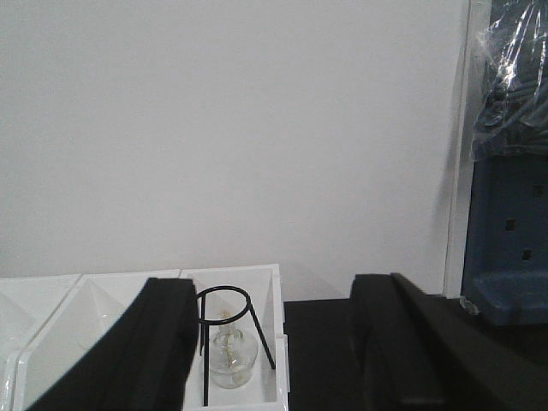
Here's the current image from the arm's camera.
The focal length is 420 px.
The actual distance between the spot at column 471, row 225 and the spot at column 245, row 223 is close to 37.4 centimetres.
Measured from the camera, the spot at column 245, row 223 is 71.8 centimetres away.
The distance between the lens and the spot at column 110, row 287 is 68.1 centimetres.
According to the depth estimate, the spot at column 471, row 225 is 69.9 centimetres from the camera.
